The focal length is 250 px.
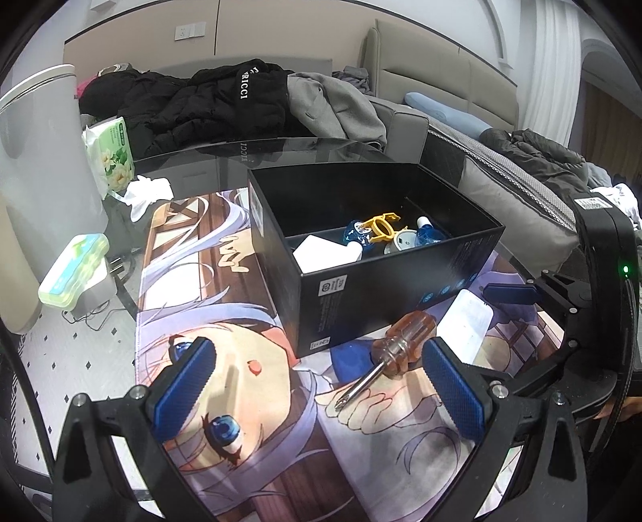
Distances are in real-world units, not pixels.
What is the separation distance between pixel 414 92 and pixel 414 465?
1.72 m

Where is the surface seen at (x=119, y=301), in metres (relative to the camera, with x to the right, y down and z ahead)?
(-0.166, 0.029, 0.154)

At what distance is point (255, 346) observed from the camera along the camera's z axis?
0.15 metres

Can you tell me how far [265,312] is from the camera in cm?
16.9

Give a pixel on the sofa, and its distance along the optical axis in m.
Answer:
(405,127), 0.779 m

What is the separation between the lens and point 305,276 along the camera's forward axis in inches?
3.79

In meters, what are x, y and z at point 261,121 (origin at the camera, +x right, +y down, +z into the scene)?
(-0.177, -0.445, 0.648)

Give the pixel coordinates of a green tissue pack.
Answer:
(110,155)

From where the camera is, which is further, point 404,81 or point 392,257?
point 404,81

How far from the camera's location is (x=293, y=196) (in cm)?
20.1

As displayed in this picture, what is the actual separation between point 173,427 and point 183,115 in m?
0.85

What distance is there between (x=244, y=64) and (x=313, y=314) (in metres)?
0.92

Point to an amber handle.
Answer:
(401, 341)

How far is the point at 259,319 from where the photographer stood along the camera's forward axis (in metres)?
0.16

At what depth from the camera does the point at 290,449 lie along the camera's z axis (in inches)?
4.09

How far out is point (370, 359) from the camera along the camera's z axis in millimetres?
150

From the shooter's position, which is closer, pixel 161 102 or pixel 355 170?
pixel 355 170

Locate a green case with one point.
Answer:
[74,269]

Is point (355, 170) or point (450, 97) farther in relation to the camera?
point (450, 97)

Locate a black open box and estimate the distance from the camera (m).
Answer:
[401, 277], 0.130 m

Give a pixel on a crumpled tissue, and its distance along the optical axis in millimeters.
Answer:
(149, 193), 259 millimeters

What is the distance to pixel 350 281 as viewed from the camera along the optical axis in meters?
0.11

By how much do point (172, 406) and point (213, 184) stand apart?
315mm
